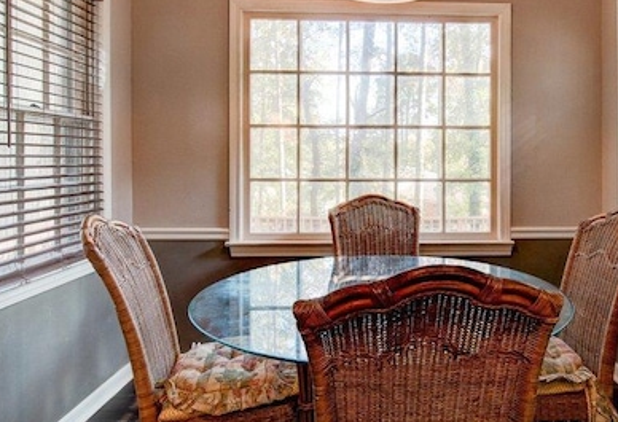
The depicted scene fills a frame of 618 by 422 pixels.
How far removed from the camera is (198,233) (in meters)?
3.20

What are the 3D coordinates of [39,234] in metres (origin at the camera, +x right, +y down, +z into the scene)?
(-1.18, 0.10, 2.42)

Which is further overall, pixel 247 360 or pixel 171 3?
pixel 171 3

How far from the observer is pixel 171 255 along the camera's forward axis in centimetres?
323

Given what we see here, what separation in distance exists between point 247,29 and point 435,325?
2622mm

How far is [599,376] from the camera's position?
5.66ft

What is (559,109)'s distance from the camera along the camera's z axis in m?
2.97

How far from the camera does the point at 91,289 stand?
2.84 metres

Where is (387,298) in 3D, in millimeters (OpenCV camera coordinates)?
(147, 159, 920)

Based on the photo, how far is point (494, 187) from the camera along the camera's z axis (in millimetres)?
3065

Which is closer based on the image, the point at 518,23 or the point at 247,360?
the point at 247,360

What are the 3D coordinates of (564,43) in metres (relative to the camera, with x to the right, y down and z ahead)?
(1.61, -1.05, 2.93)

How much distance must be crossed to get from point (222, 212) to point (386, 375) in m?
2.30

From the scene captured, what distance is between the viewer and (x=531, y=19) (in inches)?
116

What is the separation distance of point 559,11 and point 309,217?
203cm

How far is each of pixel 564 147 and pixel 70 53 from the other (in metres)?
2.83

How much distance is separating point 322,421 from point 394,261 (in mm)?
1444

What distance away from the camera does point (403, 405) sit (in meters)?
1.03

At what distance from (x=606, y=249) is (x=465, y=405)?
1155mm

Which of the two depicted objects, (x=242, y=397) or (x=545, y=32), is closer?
(x=242, y=397)

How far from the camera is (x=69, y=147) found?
2.62 meters
